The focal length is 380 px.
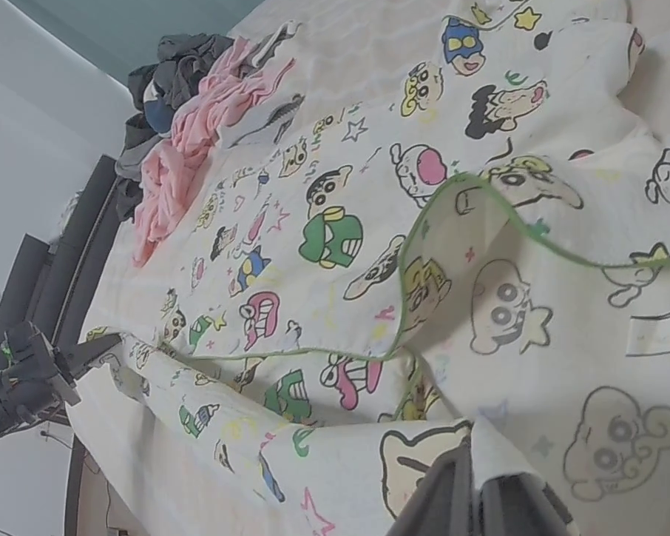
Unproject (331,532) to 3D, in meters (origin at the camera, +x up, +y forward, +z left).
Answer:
(-0.094, 0.126, 0.007)

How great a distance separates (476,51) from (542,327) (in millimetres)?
229

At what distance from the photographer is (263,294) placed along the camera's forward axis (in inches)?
12.66

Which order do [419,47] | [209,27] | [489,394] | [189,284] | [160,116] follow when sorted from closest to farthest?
[489,394] < [419,47] < [189,284] < [160,116] < [209,27]

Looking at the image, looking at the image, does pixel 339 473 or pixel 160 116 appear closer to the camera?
pixel 339 473

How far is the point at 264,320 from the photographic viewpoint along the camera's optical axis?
315mm

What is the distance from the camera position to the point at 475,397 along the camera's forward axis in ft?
0.555

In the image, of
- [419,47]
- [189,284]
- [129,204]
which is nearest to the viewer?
[419,47]

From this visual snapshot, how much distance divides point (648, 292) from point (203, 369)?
35.4cm

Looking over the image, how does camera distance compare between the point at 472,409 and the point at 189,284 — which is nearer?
the point at 472,409

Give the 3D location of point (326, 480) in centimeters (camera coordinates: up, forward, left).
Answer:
(-7.2, 12.6, 0.6)

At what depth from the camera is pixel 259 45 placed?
0.764m

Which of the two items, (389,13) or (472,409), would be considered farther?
(389,13)

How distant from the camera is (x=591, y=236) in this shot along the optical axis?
0.355 ft

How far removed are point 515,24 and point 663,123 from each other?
158mm

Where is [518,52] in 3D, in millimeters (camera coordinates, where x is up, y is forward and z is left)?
(158, 229, -123)

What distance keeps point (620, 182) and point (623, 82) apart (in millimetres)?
51

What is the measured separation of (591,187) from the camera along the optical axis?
0.422ft

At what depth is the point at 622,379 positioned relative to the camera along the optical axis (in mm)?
113

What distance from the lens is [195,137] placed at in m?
0.684

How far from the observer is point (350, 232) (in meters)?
0.274

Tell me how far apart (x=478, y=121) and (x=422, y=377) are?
169mm

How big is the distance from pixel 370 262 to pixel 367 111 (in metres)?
0.151
